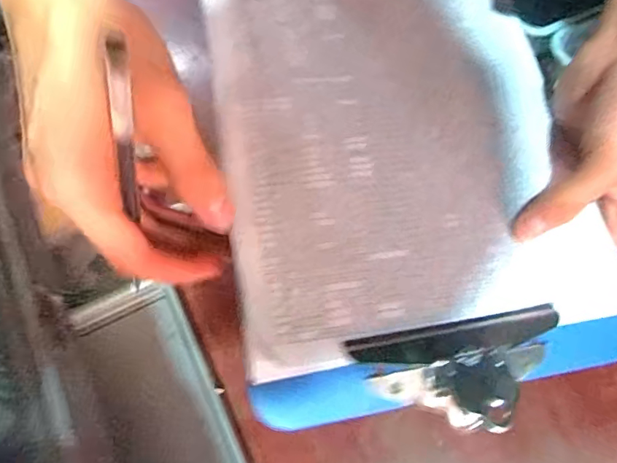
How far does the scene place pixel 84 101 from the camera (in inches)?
8.55

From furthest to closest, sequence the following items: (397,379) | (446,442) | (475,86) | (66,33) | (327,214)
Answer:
(446,442) > (475,86) > (327,214) > (397,379) > (66,33)

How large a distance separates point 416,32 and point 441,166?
0.111m

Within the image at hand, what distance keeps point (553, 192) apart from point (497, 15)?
148 millimetres

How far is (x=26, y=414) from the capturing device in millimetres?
306

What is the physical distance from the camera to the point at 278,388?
24.1 cm

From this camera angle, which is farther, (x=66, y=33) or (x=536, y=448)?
(x=536, y=448)

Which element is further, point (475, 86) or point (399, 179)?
point (475, 86)

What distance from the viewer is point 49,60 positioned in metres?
0.217

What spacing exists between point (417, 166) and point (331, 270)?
83 mm

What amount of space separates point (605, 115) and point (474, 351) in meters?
0.147

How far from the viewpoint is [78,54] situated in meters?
0.216

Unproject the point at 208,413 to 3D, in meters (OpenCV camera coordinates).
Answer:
(-0.138, 0.260, 0.738)

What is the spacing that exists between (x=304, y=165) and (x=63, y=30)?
0.125 meters

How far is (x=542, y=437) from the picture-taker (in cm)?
84.1

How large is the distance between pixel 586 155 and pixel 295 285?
0.175 m

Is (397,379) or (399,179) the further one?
(399,179)

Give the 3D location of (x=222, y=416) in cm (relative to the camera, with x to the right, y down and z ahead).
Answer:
(-12.0, 26.5, 73.8)

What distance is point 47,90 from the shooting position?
218 millimetres

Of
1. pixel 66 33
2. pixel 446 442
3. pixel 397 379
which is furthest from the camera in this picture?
pixel 446 442

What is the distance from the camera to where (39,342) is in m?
0.330

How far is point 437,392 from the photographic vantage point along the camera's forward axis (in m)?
0.240

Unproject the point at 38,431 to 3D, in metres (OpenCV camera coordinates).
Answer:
(-0.151, 0.113, 0.303)
